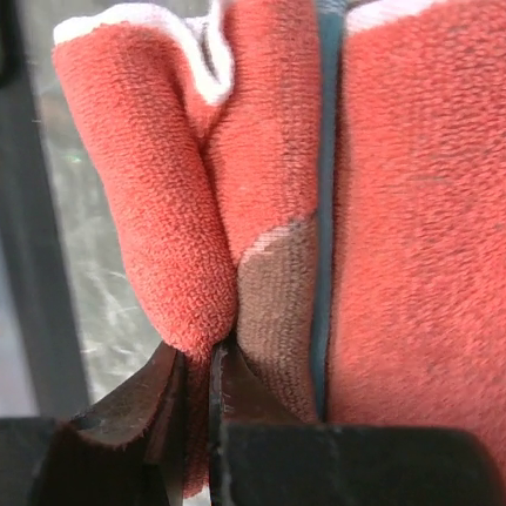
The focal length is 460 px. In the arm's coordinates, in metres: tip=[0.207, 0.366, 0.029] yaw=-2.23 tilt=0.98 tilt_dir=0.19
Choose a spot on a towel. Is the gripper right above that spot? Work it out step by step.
Towel: pixel (459, 302)
Going straight down, the gripper lands at: (218, 331)
Offset right in the image ~ 0.074 m
Offset up in the image ~ 0.029 m
Image right, in the arm's axes = (cos(yaw), sin(yaw)) = (cos(-2.23), sin(-2.23)) = (-0.612, -0.790)
Image up, in the arm's axes = (-sin(yaw), cos(yaw)) = (0.790, -0.612)
Move = offset right * image right + offset up * image up = 0.074 * (-0.612, -0.790) + 0.029 * (0.790, -0.612) = (-0.022, -0.076) m
Target = tip + move = (0.207, 0.366) + (-0.022, -0.076) = (0.185, 0.290) m
Length of the move = sqrt((-0.022)**2 + (-0.076)**2) = 0.079 m
Lined up (within 0.02 m)? 0.079 >= 0.02, so no
